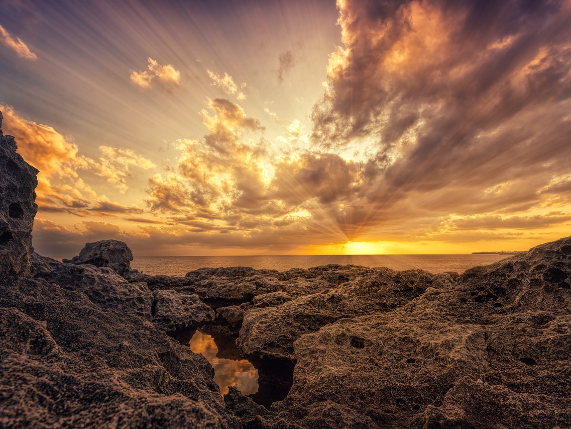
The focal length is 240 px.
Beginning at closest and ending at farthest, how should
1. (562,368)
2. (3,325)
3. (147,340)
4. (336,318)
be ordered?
(3,325) < (562,368) < (147,340) < (336,318)

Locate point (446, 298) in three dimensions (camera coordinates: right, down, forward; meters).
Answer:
(5.10, 2.65, 7.38)

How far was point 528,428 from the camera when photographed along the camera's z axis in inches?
122

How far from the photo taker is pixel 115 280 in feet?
33.6

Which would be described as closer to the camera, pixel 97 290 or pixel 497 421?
pixel 497 421

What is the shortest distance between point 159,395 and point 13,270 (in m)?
5.60

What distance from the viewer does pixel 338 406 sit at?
12.9ft

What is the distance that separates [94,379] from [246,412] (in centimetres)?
265

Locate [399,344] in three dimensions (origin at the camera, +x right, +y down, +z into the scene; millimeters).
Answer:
(2680, 3024, 5531)

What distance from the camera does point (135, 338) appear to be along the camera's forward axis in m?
5.28

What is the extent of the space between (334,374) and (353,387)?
15.7 inches

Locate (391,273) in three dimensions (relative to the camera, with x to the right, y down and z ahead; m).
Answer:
(4.41, 2.45, 9.77)

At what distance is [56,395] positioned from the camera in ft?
8.11

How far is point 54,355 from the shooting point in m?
3.02

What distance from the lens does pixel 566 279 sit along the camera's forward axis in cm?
593

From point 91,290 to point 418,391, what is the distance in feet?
35.9

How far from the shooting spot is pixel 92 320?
5.20 m

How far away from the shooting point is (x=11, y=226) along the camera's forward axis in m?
6.40

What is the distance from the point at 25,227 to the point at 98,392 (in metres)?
6.56

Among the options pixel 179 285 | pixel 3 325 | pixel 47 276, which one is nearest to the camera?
pixel 3 325

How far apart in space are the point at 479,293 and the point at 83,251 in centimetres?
2413

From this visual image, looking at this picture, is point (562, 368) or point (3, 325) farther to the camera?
point (562, 368)

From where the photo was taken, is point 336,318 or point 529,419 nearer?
point 529,419
